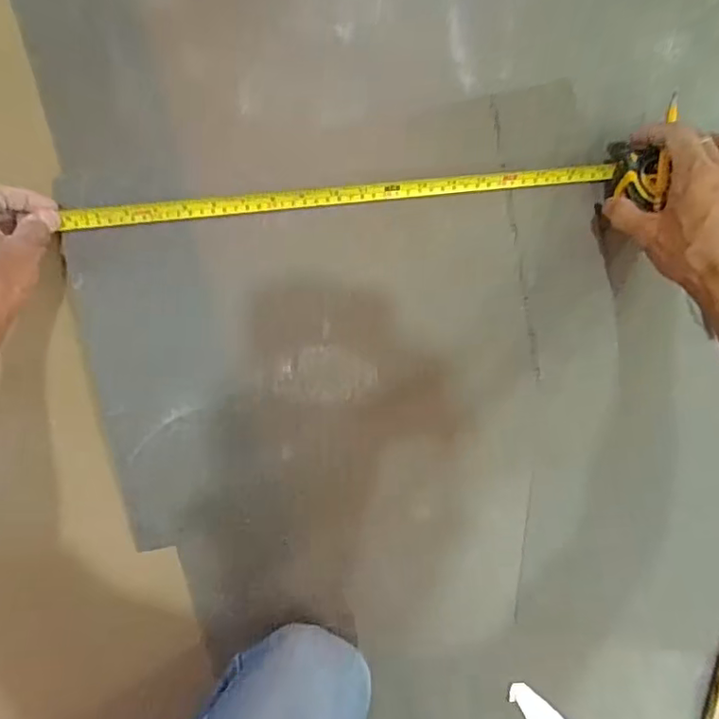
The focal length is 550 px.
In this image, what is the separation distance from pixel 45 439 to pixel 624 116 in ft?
1.99

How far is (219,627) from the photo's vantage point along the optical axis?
513 millimetres

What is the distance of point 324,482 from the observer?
20.03 inches

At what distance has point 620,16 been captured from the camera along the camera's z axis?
0.47 meters

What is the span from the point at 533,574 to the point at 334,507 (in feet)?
0.66

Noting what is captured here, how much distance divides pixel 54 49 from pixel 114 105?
0.214 ft

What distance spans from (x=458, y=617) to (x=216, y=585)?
0.767 ft

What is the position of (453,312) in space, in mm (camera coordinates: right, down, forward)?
(84, -42, 494)

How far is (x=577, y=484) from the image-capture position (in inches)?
20.07

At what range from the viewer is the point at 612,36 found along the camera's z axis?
1.553 feet

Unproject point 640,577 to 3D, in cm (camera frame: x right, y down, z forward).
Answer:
(26.3, 20.5, 51.7)

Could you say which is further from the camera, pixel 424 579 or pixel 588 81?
pixel 424 579

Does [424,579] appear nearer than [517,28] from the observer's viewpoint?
No

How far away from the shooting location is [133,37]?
0.49 metres

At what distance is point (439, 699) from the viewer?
54.2 cm

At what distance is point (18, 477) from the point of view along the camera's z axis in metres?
0.52

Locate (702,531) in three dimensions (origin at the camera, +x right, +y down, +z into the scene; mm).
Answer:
(321, 161, 515)

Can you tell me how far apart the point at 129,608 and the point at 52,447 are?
0.550ft

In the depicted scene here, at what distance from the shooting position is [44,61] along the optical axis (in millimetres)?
489

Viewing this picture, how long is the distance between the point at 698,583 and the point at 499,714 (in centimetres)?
22.9
